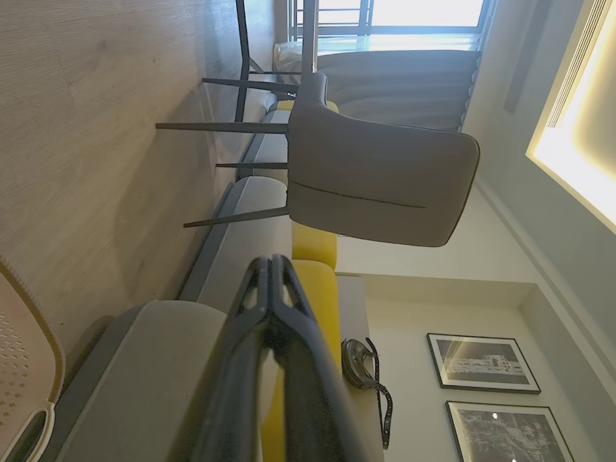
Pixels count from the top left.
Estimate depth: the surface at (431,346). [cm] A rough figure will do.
about 276 centimetres

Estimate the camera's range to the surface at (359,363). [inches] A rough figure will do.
about 88 inches

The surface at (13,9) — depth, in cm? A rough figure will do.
about 47 centimetres

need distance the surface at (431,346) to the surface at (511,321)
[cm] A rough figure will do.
about 80 centimetres

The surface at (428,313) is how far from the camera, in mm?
about 2998 millimetres

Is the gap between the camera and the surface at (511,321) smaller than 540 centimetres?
yes

